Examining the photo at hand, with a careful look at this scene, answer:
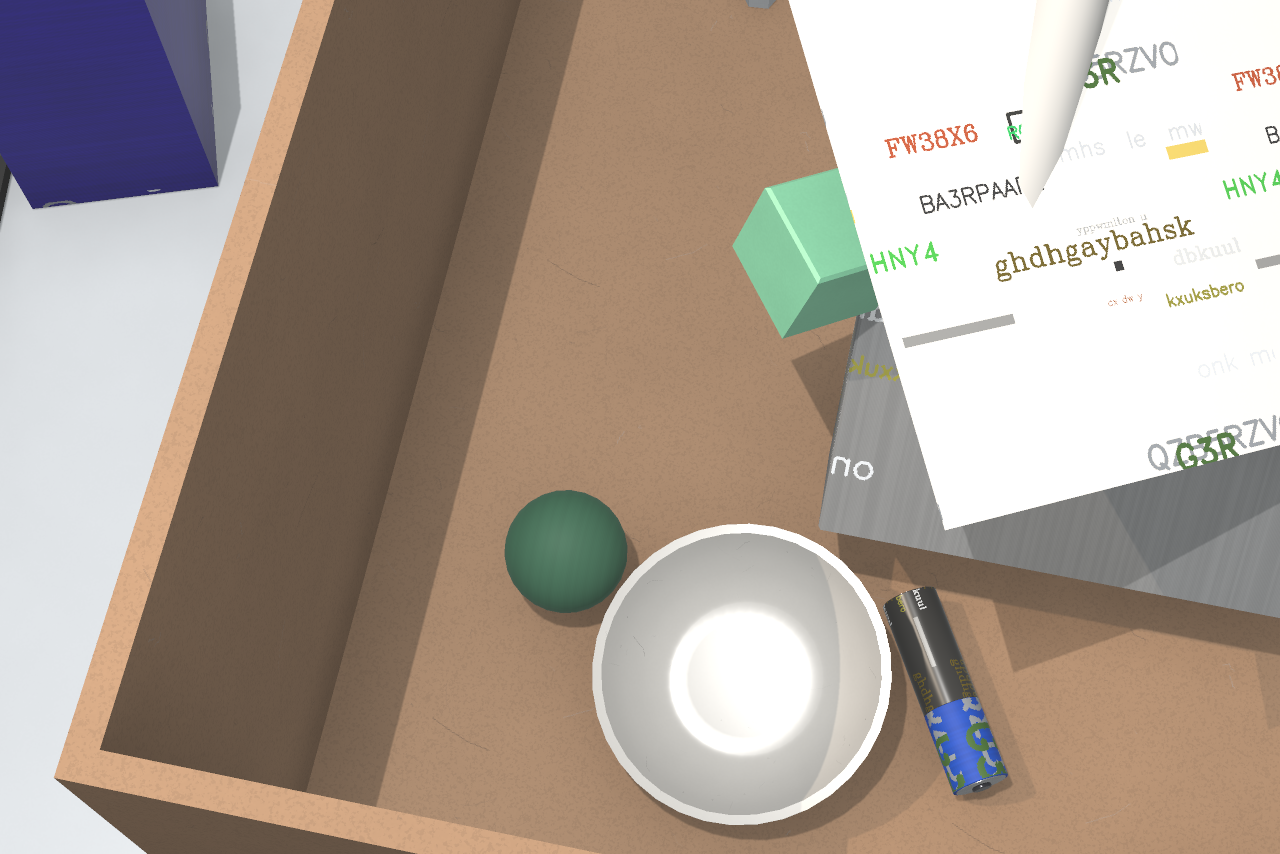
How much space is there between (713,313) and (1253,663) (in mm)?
216

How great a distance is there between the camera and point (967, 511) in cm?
53.6

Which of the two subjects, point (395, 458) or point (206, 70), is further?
point (206, 70)

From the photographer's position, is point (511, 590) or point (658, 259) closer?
point (511, 590)

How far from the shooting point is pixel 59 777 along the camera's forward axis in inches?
16.72

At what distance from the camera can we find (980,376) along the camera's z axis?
0.55m

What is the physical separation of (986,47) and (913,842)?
248 mm

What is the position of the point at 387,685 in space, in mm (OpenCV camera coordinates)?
(-82, 84, 655)

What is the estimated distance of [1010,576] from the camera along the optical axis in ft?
2.19

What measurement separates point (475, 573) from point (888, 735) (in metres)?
0.15

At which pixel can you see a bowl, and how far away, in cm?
(741, 674), 64.8 cm

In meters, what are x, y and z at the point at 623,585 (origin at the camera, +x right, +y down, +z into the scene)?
(-0.005, 0.051, 0.645)

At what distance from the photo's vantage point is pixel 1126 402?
554mm

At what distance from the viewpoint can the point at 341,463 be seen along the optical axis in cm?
60.4

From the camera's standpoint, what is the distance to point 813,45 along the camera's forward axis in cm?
55.4

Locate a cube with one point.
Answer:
(806, 254)

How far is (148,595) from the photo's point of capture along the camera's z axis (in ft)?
1.45

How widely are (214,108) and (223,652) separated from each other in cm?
29.4
